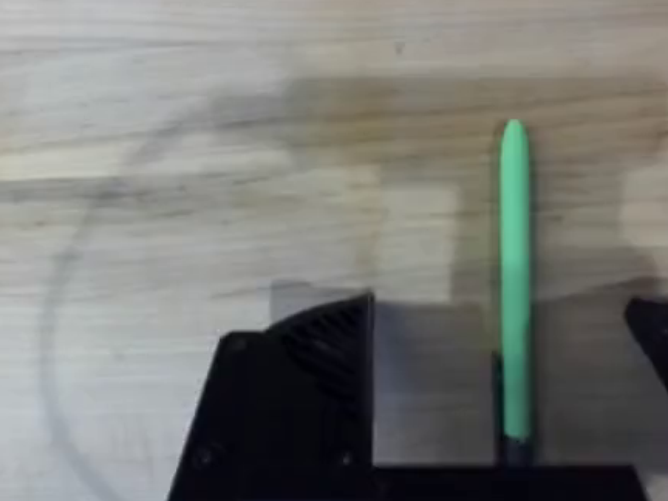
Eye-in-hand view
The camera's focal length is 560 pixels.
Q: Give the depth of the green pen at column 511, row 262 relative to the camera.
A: 19.6 centimetres
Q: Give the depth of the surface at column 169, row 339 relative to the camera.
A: 22.1 centimetres
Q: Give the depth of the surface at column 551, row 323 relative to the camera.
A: 20.4 centimetres
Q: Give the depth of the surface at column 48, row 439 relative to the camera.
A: 23.0 centimetres
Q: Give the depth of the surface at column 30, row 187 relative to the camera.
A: 22.2 centimetres
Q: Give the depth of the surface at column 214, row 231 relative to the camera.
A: 21.6 centimetres
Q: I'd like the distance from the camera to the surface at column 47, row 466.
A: 23.1 centimetres
